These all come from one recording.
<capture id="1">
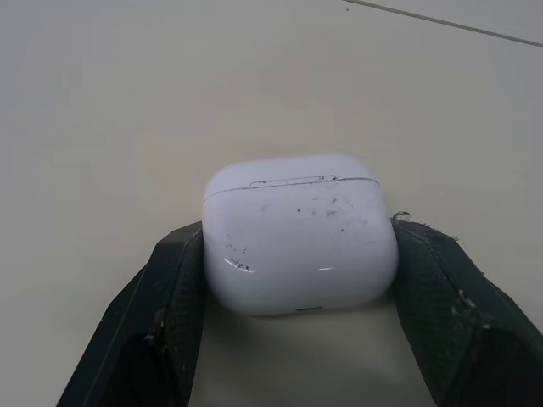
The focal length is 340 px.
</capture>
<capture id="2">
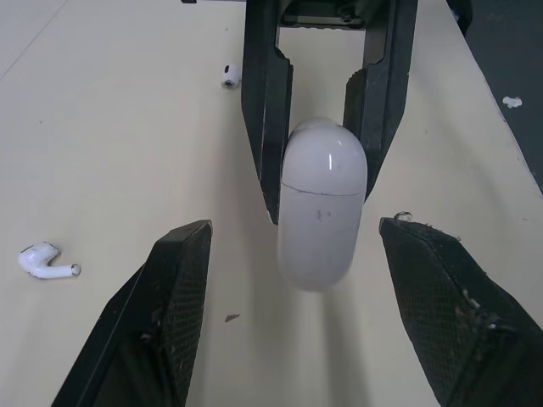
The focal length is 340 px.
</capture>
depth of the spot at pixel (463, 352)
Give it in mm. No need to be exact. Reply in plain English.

The spot at pixel (463, 352) has a depth from the camera of 61 mm.

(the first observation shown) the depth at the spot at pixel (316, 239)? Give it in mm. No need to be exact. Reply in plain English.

The estimated depth of the spot at pixel (316, 239) from the camera is 79 mm.

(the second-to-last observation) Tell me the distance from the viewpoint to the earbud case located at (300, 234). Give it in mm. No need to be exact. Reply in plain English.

The camera sees the earbud case located at (300, 234) at a depth of 80 mm.

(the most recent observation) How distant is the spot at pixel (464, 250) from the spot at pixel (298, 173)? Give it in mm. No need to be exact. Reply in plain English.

The 3D distance between the spot at pixel (298, 173) and the spot at pixel (464, 250) comes to 41 mm.

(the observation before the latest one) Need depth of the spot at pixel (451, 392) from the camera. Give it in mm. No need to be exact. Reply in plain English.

The spot at pixel (451, 392) appears at a camera distance of 64 mm.

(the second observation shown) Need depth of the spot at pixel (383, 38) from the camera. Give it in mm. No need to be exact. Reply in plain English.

The camera depth at the spot at pixel (383, 38) is 94 mm.

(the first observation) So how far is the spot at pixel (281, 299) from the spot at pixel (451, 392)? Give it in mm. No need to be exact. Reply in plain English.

The spot at pixel (451, 392) lies at a distance from the spot at pixel (281, 299) of about 39 mm.

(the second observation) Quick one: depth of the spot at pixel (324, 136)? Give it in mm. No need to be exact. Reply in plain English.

In camera coordinates, the spot at pixel (324, 136) has a depth of 80 mm.

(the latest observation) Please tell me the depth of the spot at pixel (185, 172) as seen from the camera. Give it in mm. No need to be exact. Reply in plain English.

The spot at pixel (185, 172) sits 212 mm from the camera.

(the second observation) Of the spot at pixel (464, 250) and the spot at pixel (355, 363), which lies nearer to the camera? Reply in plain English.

In the comparison between the spot at pixel (464, 250) and the spot at pixel (355, 363), the closer to the camera is the spot at pixel (464, 250).

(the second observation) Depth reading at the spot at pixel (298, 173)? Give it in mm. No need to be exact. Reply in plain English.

Judging by eye, the spot at pixel (298, 173) is 79 mm from the camera.

